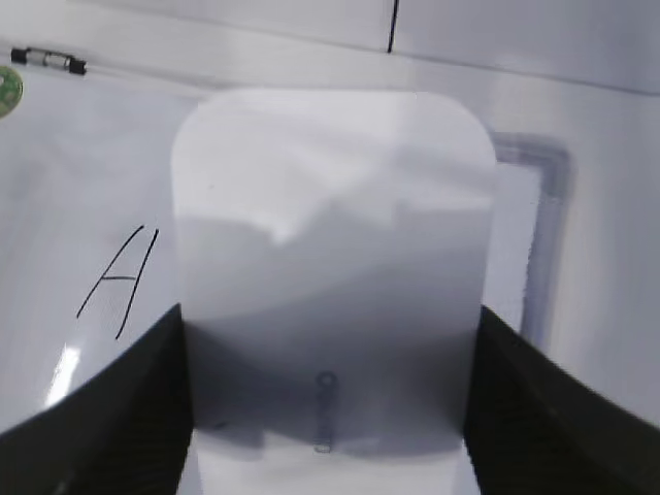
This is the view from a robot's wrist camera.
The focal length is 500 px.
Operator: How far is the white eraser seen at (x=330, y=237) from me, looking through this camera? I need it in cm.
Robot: It's 10 cm away.
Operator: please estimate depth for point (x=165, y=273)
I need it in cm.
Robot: About 45 cm from the camera.
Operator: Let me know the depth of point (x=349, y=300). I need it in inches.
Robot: Roughly 4 in from the viewpoint.
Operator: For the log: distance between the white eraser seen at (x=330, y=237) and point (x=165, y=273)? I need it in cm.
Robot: The distance is about 39 cm.
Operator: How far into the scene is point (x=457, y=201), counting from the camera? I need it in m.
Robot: About 0.10 m.
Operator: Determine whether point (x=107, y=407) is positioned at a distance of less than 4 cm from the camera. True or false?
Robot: False.
